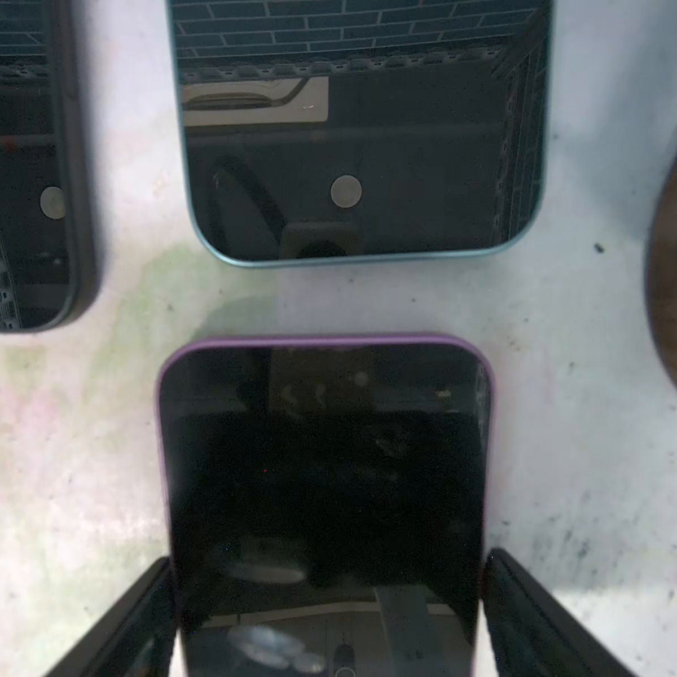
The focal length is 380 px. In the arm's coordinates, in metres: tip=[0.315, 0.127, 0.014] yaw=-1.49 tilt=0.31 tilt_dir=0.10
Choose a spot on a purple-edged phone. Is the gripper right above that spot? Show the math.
Purple-edged phone: at (326, 438)
Going straight down, the gripper lands at: (321, 572)
Error right in the picture ≈ 0.001 m
Error up in the picture ≈ 0.035 m
Picture right, in the arm's axes = (cos(yaw), sin(yaw)) = (cos(-1.49), sin(-1.49)) = (0.081, -0.997)
Picture up, in the arm's axes = (-sin(yaw), cos(yaw)) = (0.997, 0.081)
Move = error right × picture right + error up × picture up = 0.001 × (0.081, -0.997) + 0.035 × (0.997, 0.081) = (0.035, 0.002) m
New position = tip + move = (0.315, 0.127) + (0.035, 0.002) = (0.350, 0.129) m
Length of the move = √(0.035² + 0.002²) = 0.035 m
Lined up (within 0.02 m)? 0.035 ≥ 0.02, so no
